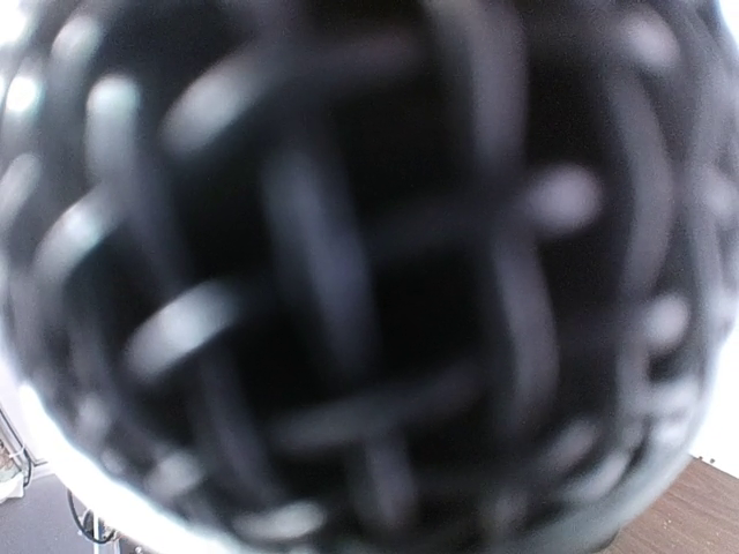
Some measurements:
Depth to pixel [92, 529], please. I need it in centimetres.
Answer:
40.8 cm
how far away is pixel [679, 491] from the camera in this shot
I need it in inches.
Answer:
15.2 in
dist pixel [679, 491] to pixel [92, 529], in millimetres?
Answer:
882 mm
